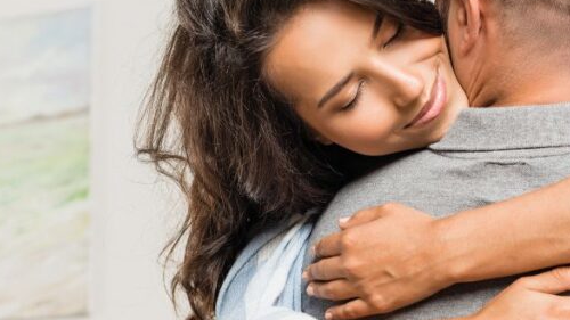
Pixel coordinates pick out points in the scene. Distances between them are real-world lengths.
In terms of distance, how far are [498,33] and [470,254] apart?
8.3 inches

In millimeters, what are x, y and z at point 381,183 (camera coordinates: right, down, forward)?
(87, 22, 1103)

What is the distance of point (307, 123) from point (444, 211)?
26cm

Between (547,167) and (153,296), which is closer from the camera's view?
(547,167)

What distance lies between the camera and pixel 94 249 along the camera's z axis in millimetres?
3353

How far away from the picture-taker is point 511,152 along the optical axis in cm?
103

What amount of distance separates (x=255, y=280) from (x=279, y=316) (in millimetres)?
87

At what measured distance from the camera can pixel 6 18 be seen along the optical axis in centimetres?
369

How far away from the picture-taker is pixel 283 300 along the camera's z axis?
1.18 metres

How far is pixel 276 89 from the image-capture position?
1.24 m

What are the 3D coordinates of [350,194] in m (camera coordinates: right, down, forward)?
(0.06, 0.03, 1.14)

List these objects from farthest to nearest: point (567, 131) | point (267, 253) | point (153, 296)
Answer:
point (153, 296), point (267, 253), point (567, 131)

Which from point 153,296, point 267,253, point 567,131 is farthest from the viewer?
point 153,296

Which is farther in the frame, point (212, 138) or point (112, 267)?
point (112, 267)

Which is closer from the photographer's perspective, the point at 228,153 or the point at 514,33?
the point at 514,33

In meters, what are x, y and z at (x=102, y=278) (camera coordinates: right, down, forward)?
(-0.50, 0.32, 3.33)

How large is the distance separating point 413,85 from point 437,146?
134 millimetres

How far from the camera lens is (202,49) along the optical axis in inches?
50.2

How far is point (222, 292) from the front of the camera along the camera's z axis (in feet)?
3.97

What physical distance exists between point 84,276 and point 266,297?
228cm

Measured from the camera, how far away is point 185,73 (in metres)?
1.31

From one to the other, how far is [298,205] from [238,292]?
123 millimetres

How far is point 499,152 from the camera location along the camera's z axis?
1.04 metres
